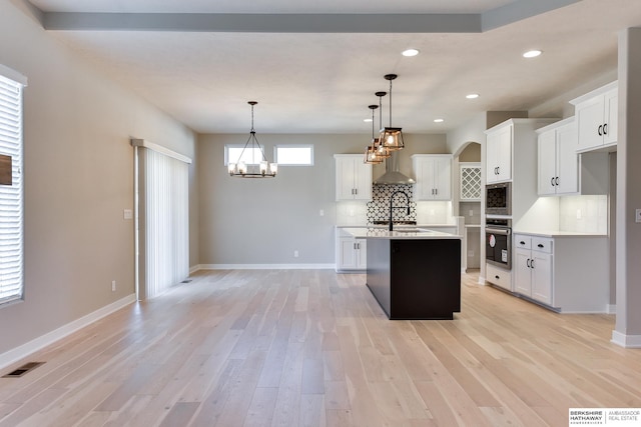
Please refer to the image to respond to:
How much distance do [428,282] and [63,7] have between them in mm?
4330

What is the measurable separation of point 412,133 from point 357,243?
264 cm

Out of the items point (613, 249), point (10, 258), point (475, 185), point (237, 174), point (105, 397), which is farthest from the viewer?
point (475, 185)

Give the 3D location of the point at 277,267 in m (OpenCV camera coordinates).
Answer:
(-0.87, 1.11, 7.55)

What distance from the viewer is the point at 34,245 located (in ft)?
10.3

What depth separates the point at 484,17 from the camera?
322 cm

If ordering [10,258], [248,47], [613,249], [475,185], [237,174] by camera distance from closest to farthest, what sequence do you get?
[10,258], [248,47], [613,249], [237,174], [475,185]

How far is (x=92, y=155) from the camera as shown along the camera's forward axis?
4008 mm

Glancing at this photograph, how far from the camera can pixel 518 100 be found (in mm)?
5289

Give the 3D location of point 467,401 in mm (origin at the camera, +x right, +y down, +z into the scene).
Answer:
(909, 1167, 2291)

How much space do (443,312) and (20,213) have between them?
411cm

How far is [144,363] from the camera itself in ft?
9.53

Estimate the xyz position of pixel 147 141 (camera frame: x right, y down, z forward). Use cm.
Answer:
(-236, -99, 505)

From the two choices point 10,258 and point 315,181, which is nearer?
point 10,258

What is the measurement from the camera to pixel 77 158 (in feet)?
12.3

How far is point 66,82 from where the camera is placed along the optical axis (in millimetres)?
3600

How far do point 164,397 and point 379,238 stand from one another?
2534 mm

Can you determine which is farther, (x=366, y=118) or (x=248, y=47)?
(x=366, y=118)

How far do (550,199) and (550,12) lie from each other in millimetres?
3022

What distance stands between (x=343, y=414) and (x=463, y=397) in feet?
2.61

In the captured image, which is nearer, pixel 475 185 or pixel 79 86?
pixel 79 86

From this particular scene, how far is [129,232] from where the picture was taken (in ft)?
15.9

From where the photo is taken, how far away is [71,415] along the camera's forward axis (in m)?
2.15
